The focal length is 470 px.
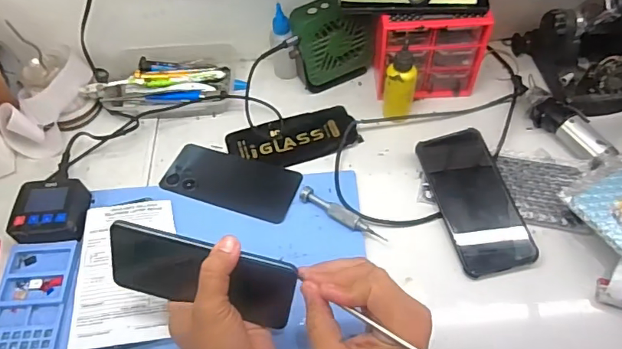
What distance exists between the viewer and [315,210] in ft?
1.744

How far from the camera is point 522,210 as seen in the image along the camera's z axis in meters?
0.510

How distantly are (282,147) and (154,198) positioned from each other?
0.164 meters

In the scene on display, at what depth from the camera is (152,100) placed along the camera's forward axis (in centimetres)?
61.4

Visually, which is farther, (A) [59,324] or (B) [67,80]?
(B) [67,80]

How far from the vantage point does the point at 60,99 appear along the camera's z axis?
594 mm

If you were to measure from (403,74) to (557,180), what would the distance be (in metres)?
0.207

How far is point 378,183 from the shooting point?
55.4 cm

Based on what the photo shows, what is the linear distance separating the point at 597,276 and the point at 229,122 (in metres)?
0.454

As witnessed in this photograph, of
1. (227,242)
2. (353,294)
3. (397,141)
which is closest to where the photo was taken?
(353,294)

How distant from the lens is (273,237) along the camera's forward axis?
0.514m

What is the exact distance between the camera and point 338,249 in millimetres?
503

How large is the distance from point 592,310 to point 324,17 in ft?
1.393

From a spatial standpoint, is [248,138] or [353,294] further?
[248,138]

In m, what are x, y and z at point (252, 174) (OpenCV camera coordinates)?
(-0.070, 0.000, 0.563)

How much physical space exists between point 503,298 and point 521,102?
0.250 metres

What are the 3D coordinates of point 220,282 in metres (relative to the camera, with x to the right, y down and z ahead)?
(-0.070, 0.083, 0.365)

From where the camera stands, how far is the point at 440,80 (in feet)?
2.004

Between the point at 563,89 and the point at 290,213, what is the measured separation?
37.8 centimetres

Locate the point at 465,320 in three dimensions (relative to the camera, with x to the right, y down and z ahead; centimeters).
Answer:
(15.2, 14.4, 46.5)

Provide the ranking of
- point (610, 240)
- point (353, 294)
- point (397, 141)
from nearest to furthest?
point (353, 294)
point (610, 240)
point (397, 141)

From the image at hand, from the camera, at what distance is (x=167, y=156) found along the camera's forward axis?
593 millimetres

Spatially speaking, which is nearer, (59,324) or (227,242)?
(227,242)
